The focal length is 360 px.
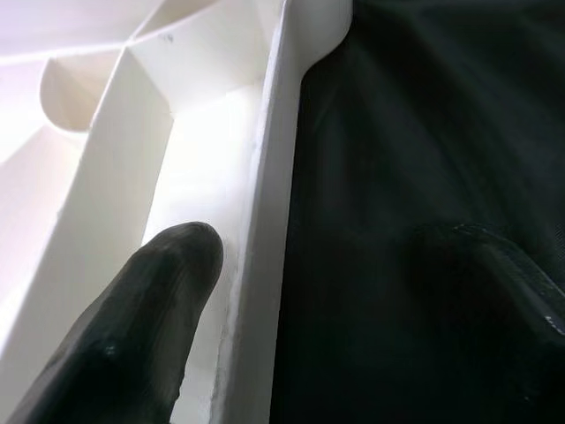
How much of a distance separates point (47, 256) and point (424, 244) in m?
0.106

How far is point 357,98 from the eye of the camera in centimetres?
15.4

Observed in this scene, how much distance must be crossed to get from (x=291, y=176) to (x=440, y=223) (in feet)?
0.182

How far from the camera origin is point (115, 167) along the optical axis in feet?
0.463

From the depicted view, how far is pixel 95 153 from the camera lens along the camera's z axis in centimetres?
13.4

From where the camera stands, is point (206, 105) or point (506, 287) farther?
point (206, 105)

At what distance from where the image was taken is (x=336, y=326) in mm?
102

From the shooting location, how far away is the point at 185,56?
15.9 centimetres

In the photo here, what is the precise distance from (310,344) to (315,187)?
0.185 feet

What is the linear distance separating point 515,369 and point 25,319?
114 mm

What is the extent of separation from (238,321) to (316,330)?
3.6 centimetres

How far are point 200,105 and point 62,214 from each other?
0.086 metres

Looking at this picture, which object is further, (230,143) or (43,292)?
(230,143)

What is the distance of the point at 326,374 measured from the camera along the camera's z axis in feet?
0.314

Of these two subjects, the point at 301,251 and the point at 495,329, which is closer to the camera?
the point at 495,329

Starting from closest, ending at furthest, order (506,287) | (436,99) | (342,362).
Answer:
(506,287)
(342,362)
(436,99)

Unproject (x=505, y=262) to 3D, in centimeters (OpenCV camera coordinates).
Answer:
(4.2, 1.0, 6.9)

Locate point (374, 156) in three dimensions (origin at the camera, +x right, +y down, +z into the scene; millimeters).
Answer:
(32, -20, 132)

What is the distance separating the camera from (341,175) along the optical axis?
0.133m

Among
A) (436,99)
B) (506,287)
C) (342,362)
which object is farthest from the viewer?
(436,99)

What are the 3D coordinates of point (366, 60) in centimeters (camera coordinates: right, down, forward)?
(3.7, -6.9, 16.5)

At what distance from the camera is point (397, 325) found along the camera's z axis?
0.098 metres

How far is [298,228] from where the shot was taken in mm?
125
